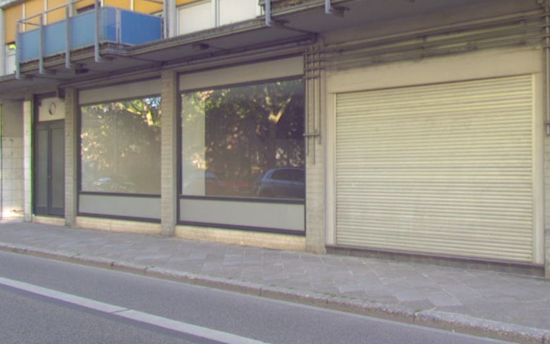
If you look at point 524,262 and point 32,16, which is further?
point 32,16

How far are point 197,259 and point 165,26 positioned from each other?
206 inches

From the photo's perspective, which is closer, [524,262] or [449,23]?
[524,262]

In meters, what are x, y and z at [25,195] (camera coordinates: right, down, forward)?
(-6.79, 0.63, 17.55)

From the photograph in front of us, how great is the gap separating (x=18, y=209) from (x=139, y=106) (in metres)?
6.02

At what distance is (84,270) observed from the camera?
10578 millimetres

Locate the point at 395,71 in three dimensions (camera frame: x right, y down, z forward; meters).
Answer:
(1.84, -1.49, 9.56)

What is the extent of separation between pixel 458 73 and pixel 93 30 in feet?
24.1

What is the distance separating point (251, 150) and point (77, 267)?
32.8 feet

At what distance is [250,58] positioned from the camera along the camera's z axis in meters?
11.7

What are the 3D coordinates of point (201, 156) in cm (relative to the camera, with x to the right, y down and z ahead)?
(-156, -34, 1362)

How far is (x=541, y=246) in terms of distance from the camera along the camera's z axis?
8052mm

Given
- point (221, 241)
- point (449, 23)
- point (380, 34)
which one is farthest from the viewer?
point (221, 241)

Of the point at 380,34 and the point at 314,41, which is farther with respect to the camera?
the point at 314,41

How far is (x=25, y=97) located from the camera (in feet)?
57.9

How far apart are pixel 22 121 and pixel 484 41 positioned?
1480cm

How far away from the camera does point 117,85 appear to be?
47.8 ft

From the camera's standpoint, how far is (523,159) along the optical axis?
27.0 ft

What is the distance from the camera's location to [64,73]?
14.6 metres

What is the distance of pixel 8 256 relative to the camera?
1248 centimetres

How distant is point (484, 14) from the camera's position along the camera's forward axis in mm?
8455

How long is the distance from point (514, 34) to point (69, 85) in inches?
438

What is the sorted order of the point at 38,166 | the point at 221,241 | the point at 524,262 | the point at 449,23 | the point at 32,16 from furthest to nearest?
1. the point at 38,166
2. the point at 32,16
3. the point at 221,241
4. the point at 449,23
5. the point at 524,262
